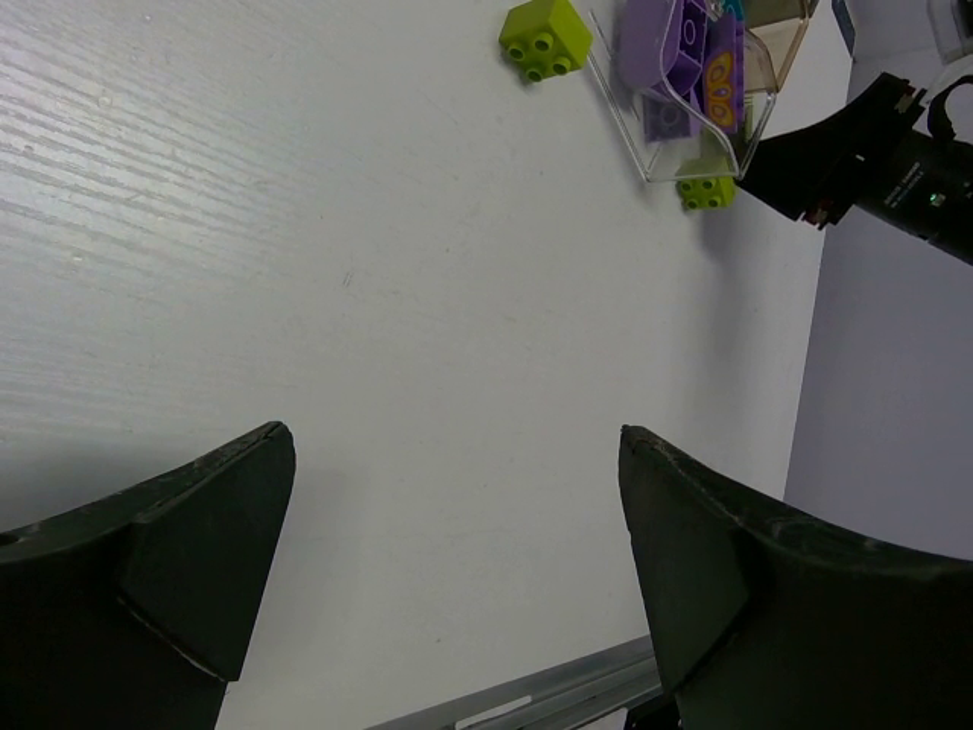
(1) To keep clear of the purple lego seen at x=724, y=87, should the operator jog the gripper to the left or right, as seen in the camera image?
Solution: left
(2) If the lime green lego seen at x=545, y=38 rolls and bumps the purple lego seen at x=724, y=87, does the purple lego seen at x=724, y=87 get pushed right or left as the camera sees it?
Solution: right
